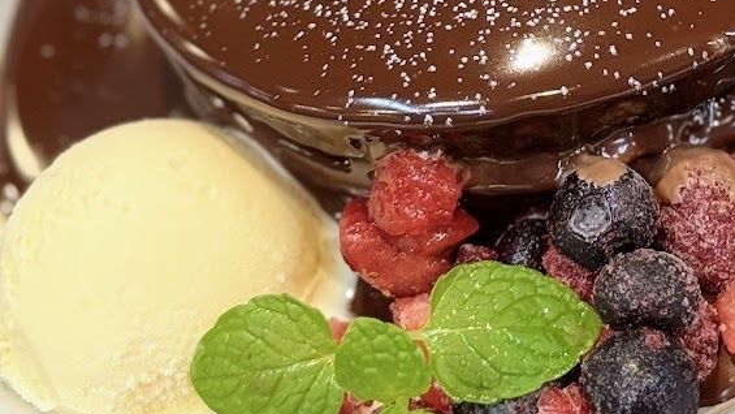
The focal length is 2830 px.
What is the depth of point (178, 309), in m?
0.386
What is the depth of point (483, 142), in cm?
39.1
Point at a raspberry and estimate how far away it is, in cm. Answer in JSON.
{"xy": [721, 218], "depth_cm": 38.3}
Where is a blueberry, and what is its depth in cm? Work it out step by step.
Position in the image: (601, 212)
Edges: (550, 233), (653, 190)
Apparent size = √((653 − 550)² + (233 − 190)²) = 112 px
True size ≈ 1.5 cm
Depth = focal length × true size / apparent size = 2830 × 1.5 / 112 = 37.9 cm
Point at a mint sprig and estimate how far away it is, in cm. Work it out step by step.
Position in the image: (394, 366)
Edges: (197, 392), (597, 336)
Apparent size = √((597 − 197)² + (392 − 336)²) = 404 px
True size ≈ 5.3 cm
Depth = focal length × true size / apparent size = 2830 × 5.3 / 404 = 37.1 cm
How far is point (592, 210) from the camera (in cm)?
38.1
